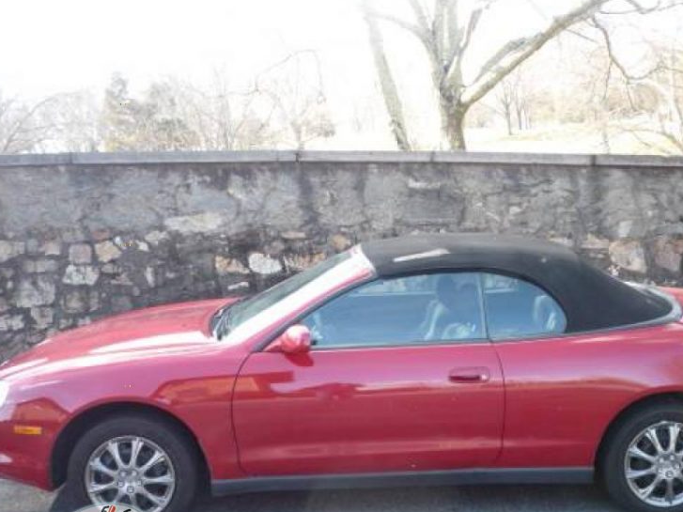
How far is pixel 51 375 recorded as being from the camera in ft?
12.3

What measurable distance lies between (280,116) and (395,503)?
935cm

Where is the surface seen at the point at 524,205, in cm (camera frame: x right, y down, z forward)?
(171, -47, 698)

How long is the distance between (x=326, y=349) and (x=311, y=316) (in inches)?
7.7

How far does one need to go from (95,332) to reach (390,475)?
76.0 inches

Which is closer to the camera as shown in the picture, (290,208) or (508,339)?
(508,339)

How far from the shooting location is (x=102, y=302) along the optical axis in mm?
6986

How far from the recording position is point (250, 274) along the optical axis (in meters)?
7.03

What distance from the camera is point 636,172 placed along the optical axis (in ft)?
22.7

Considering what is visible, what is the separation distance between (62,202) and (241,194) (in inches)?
62.6

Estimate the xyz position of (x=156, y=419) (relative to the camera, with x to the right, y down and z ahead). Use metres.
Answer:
(-0.88, 0.78, 3.69)

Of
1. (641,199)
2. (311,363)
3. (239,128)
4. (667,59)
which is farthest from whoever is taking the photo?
(239,128)

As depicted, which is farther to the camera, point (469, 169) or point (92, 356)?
point (469, 169)

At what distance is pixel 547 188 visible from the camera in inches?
275

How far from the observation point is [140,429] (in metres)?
3.64

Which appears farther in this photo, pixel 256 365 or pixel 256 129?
pixel 256 129

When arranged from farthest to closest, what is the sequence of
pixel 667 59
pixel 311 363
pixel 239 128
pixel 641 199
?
pixel 239 128 > pixel 667 59 > pixel 641 199 > pixel 311 363

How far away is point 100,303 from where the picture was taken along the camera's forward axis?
6.98 metres

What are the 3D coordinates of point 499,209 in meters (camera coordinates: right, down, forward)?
(1.47, -0.43, 7.01)

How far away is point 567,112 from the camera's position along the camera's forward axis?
16151mm

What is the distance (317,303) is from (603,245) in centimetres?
408

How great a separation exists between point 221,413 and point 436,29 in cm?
835

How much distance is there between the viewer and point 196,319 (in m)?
4.45
